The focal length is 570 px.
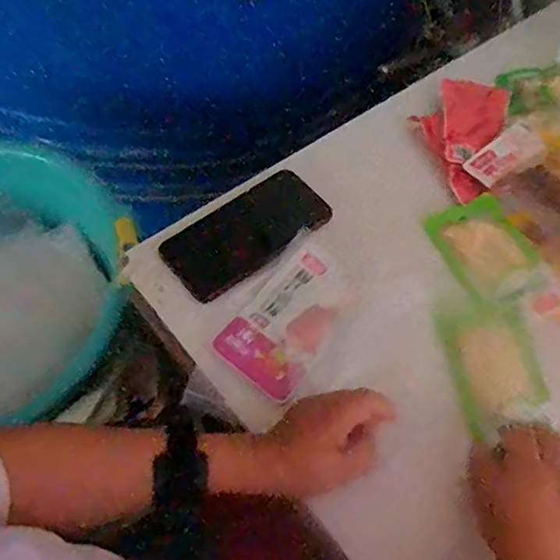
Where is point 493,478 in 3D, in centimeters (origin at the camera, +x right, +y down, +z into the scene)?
(16.3, 15.1, 43.5)

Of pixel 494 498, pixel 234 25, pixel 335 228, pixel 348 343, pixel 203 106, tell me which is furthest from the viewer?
pixel 203 106

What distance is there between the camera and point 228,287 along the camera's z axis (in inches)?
20.93

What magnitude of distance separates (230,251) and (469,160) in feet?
0.880

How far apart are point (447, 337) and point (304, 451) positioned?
176mm

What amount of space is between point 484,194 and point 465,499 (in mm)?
299

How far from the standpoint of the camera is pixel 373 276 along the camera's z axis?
53.3 centimetres

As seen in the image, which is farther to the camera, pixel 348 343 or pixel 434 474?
pixel 348 343

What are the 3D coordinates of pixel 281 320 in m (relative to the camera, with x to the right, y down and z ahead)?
(0.002, 0.036, 0.509)

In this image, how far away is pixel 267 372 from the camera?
1.598 ft

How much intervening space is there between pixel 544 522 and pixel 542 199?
0.310 m

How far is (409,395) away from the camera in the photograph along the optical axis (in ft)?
1.568

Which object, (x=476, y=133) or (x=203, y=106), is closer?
(x=476, y=133)

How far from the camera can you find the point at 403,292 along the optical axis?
529mm

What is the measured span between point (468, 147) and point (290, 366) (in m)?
0.309

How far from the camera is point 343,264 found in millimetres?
536

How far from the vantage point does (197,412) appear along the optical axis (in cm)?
45.6

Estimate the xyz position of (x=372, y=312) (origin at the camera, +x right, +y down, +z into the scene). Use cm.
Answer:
(8.4, 2.9, 51.6)

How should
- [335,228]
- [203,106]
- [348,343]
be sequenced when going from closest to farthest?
[348,343]
[335,228]
[203,106]

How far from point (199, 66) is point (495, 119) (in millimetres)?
403

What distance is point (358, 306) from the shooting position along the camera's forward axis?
1.694 feet

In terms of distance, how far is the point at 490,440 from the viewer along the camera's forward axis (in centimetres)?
45.6

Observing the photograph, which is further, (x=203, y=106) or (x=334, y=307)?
(x=203, y=106)
